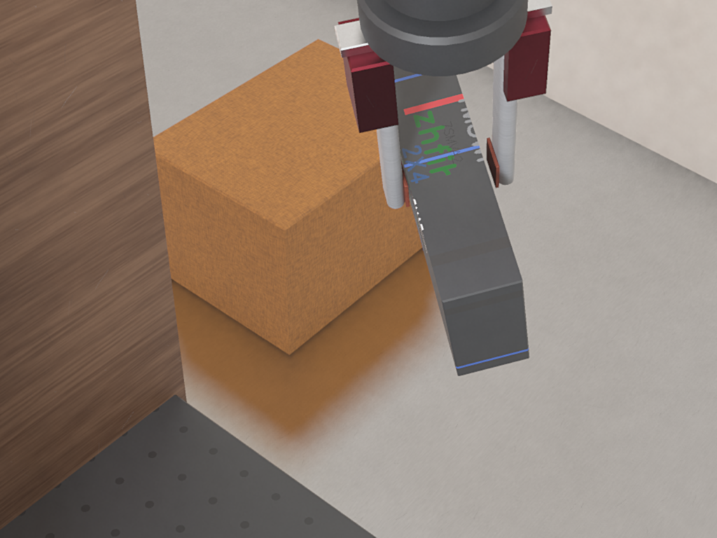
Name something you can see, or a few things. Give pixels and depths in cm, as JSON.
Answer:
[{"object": "box", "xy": [460, 225], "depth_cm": 59.3}]

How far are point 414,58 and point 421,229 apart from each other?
0.381ft

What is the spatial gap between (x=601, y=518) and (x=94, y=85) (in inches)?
60.13

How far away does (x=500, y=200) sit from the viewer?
2.700 meters

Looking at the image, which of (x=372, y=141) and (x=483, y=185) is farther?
(x=372, y=141)

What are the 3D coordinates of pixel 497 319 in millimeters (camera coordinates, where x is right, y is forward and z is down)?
(71, 598, 26)

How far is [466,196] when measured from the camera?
601 millimetres

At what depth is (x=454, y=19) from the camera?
492mm

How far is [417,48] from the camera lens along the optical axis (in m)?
0.497

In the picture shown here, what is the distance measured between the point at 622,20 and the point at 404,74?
2.212 meters

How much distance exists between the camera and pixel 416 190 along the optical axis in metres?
0.608

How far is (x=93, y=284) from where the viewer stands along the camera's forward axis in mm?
844

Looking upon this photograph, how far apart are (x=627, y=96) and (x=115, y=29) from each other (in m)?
2.244

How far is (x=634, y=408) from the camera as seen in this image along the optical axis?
2.239 metres

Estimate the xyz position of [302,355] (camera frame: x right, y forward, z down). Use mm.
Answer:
(-112, 2329, 172)

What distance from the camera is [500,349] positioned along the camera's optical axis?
2.060ft

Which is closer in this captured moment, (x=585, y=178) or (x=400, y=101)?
(x=400, y=101)

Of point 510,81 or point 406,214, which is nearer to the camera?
point 510,81
